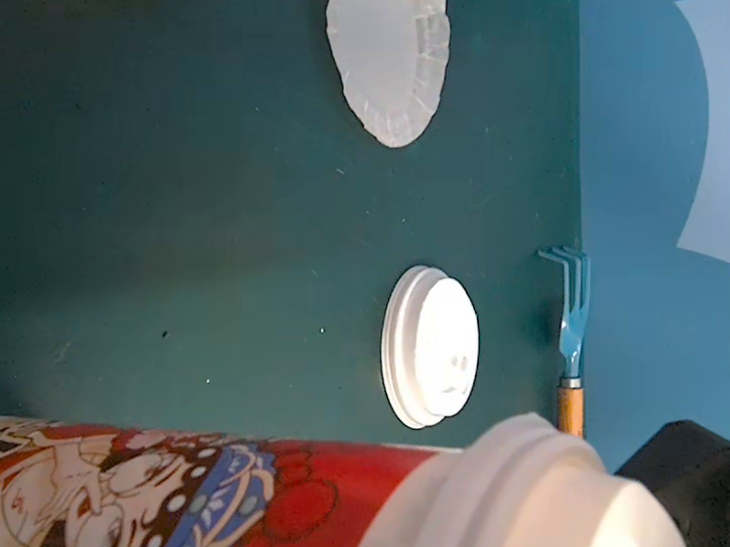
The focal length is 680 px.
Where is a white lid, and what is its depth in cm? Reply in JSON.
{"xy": [430, 338], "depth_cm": 38.6}
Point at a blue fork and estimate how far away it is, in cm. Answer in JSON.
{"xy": [577, 276], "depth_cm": 59.2}
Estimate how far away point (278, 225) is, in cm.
30.3
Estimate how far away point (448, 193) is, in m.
0.430
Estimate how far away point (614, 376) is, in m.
0.720
